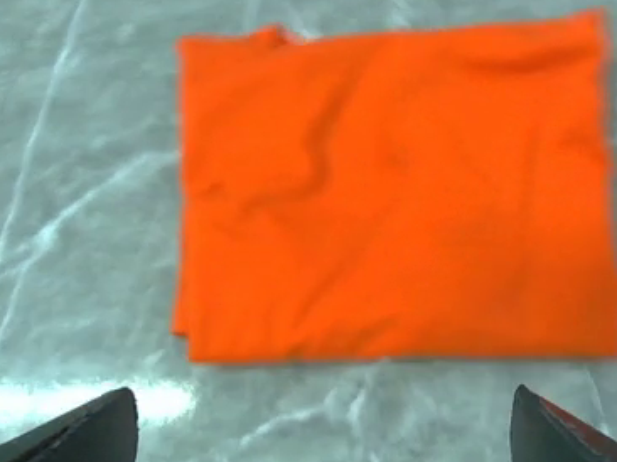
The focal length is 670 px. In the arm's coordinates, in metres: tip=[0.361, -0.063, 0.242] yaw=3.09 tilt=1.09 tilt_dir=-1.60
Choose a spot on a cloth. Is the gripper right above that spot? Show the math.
Cloth: pixel (395, 193)
Going straight down, the gripper lands at: (355, 446)
Error right in the image: about 0.024 m
Error up in the image: about 0.138 m
Image right, in the arm's axes = (cos(yaw), sin(yaw)) = (cos(3.09), sin(3.09)) = (-0.999, 0.052)
Image up, in the arm's axes = (-sin(yaw), cos(yaw)) = (-0.052, -0.999)
Move = error right * image right + error up * image up = 0.024 * (-0.999, 0.052) + 0.138 * (-0.052, -0.999) = (-0.031, -0.137) m
Target = tip + move = (0.361, -0.063) + (-0.031, -0.137) = (0.330, -0.200) m
Distance to move = sqrt((-0.031)^2 + (-0.137)^2) = 0.140 m
Lined up (within 0.02 m)? 0.140 >= 0.02, so no
